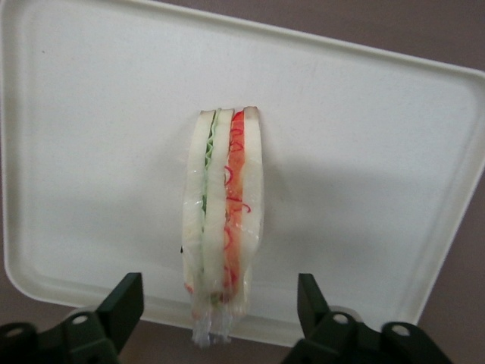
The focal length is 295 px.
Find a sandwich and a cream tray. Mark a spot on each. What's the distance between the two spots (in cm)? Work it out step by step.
Sandwich: at (224, 220), depth ≈ 17.3 cm
Cream tray: at (364, 152), depth ≈ 23.8 cm
Difference across the image ≈ 11.9 cm
Depth difference = 23.8 - 17.3 = 6.5 cm
Total distance = sqrt(difference across the image^2 + depth difference^2) = sqrt(11.9^2 + 6.5^2) = 13.6 cm
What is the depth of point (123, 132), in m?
0.240
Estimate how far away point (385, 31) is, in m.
0.214
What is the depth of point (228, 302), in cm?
17.3
